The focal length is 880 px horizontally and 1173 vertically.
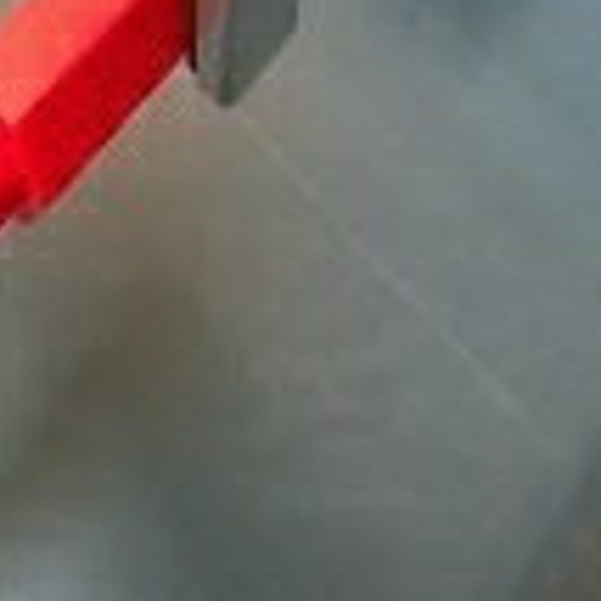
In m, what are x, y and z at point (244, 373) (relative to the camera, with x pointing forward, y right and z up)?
(0.184, -0.012, -0.011)

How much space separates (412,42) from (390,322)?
2.39 inches

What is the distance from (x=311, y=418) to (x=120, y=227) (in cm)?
5.1

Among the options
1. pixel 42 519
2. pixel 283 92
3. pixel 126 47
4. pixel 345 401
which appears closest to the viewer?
pixel 126 47

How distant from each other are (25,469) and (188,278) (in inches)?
1.82

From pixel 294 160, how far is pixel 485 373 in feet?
0.176

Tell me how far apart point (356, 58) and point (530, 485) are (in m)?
0.084

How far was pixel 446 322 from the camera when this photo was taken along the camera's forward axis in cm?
19.7

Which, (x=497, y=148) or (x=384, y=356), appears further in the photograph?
(x=497, y=148)

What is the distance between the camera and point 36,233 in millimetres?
187

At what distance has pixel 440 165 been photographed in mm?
212

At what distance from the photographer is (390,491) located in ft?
0.595

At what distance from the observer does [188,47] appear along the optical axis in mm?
147

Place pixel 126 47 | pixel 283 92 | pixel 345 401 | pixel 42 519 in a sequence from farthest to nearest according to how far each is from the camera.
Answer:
pixel 283 92 > pixel 345 401 > pixel 42 519 > pixel 126 47

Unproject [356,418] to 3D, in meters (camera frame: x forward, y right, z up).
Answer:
(0.185, 0.011, -0.017)

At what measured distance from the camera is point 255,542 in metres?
0.172

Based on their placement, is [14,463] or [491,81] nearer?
[14,463]

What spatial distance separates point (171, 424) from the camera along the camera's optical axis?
177 millimetres

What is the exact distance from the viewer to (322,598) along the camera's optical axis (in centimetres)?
17.1

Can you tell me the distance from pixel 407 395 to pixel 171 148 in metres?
0.066

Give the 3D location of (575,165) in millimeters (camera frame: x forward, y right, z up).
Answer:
(219, 63, 24)

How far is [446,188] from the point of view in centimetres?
21.0

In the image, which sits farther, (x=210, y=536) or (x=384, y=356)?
(x=384, y=356)
